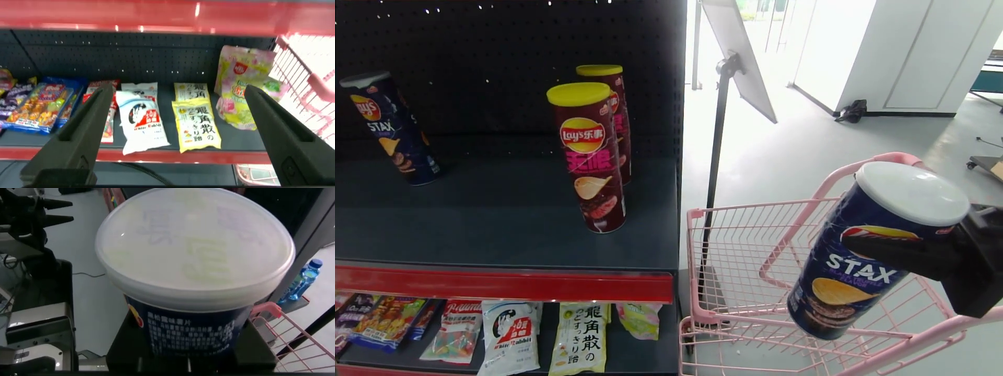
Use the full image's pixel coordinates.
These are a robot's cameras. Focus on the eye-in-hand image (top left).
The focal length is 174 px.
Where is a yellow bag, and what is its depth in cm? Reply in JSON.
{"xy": [194, 122], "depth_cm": 51.8}
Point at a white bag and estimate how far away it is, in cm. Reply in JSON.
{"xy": [138, 120], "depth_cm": 50.0}
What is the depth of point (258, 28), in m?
0.22
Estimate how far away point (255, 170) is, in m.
0.80
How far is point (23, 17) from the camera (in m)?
0.22
